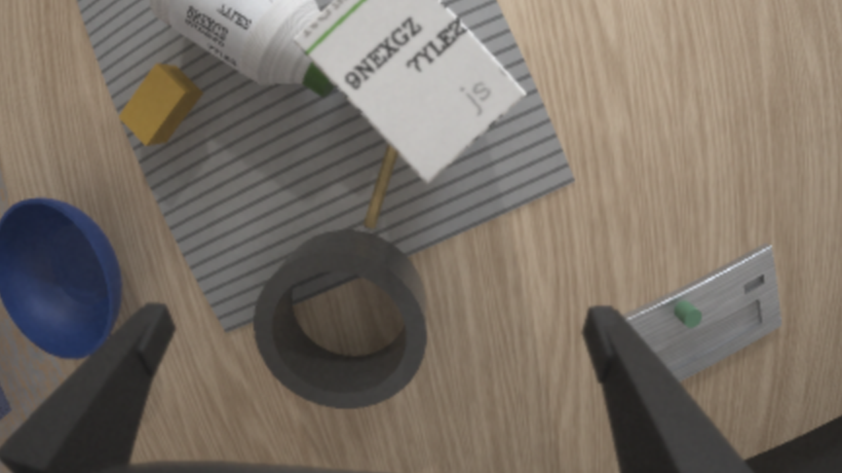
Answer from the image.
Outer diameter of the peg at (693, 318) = 1.3 cm
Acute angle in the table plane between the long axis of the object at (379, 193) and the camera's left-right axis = 72 deg
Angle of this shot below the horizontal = 75 deg
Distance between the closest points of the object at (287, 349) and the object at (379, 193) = 0.4 cm
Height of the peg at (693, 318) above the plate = 1.7 cm
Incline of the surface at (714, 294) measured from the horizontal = 0 deg
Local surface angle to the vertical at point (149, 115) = 90 deg
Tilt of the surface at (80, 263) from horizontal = 0 deg
